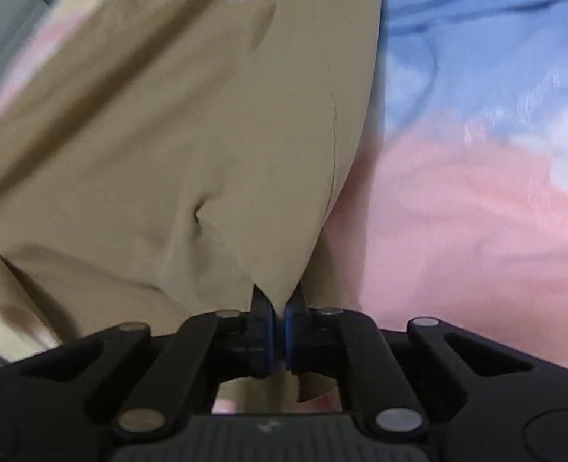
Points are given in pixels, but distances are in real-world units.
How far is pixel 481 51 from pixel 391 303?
0.173m

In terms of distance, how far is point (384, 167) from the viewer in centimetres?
23.5

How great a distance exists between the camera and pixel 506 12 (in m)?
0.255

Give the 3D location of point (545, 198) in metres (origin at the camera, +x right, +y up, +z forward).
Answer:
(0.136, 0.014, 0.200)

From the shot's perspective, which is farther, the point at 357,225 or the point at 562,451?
the point at 357,225

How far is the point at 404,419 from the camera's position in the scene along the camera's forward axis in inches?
2.29

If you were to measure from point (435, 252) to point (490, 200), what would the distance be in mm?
40

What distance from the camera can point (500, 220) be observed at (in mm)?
203

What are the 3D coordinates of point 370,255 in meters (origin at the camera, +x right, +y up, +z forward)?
(0.044, -0.013, 0.219)

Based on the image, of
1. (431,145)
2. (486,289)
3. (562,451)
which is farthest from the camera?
(431,145)

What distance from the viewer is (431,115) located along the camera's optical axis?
0.785 ft

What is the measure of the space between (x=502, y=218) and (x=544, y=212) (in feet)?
0.079

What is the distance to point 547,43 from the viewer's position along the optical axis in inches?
9.29

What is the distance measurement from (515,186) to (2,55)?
136.8 centimetres

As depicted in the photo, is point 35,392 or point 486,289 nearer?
point 35,392

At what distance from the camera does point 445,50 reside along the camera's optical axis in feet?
0.840

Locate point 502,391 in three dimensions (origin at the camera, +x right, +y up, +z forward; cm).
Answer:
(3.5, -2.6, 6.1)

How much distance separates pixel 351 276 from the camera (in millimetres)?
218

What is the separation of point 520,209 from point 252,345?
0.171 m

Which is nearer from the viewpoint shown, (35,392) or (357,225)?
(35,392)

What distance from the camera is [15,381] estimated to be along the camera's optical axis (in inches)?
2.30

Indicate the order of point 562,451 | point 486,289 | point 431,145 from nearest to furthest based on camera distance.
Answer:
point 562,451 → point 486,289 → point 431,145

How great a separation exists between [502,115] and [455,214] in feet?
0.231
